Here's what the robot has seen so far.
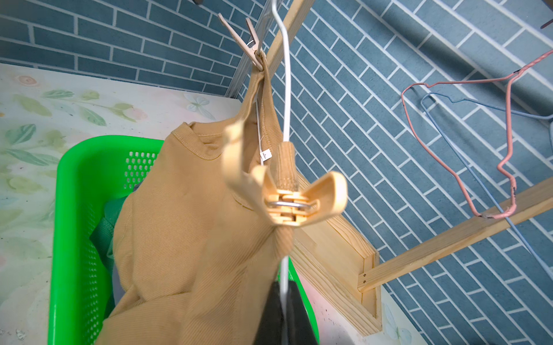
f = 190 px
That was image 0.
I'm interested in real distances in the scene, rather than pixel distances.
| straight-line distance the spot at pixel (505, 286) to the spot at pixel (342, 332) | 409 millimetres |
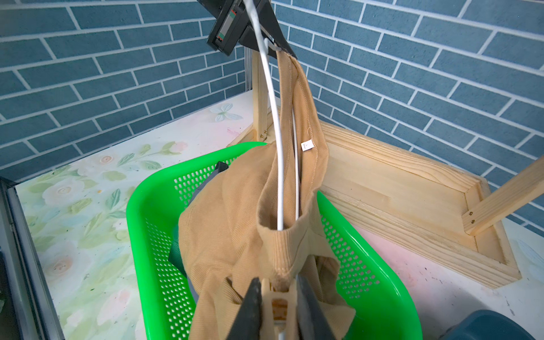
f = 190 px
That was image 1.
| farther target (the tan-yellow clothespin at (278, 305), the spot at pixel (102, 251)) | the spot at pixel (102, 251) |
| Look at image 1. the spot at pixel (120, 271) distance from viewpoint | 307 millimetres |
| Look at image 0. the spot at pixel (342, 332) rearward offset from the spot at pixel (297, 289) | 339 millimetres |
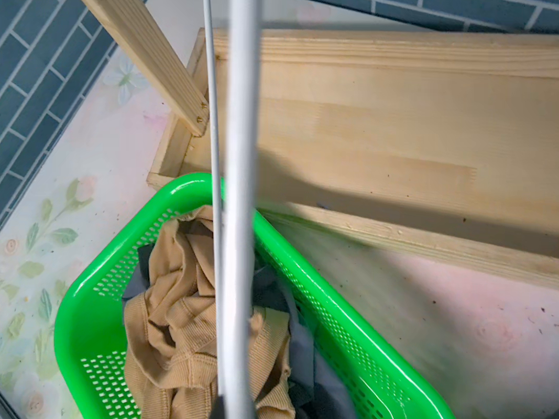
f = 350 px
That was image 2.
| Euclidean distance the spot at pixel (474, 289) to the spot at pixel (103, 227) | 484 millimetres |
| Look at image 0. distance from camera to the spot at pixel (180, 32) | 546 millimetres |
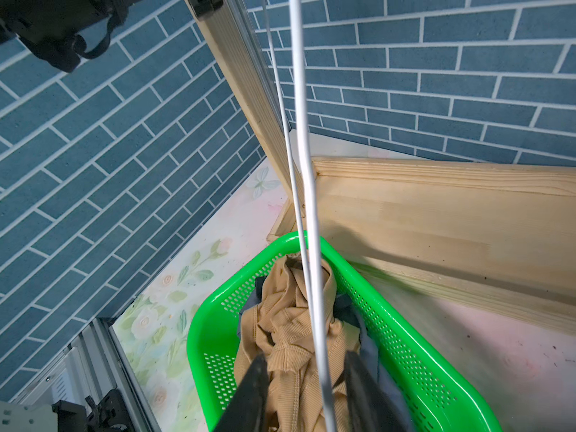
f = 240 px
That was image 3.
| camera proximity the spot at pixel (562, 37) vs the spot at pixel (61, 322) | the spot at pixel (562, 37) |
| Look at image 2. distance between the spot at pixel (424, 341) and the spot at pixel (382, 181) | 172 millimetres |
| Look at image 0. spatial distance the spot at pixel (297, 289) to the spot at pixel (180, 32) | 692 millimetres |
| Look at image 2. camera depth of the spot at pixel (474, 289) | 409 millimetres |
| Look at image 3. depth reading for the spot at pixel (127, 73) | 513 millimetres |
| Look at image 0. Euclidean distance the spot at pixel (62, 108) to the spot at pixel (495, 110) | 877 millimetres |
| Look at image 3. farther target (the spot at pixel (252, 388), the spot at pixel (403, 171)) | the spot at pixel (403, 171) |
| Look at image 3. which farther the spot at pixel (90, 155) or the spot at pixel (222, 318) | the spot at pixel (90, 155) |
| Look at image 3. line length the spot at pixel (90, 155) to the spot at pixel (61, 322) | 366 millimetres |
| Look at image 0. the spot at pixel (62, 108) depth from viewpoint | 361 millimetres |
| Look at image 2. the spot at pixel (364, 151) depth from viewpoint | 469 millimetres |
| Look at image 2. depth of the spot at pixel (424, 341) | 400 millimetres |
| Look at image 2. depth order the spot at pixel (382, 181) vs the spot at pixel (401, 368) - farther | the spot at pixel (382, 181) |
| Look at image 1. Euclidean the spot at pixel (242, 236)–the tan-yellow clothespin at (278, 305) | 144 millimetres |
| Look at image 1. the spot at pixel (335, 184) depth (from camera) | 464 millimetres |
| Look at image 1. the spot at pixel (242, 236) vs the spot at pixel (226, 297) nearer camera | the spot at pixel (226, 297) |
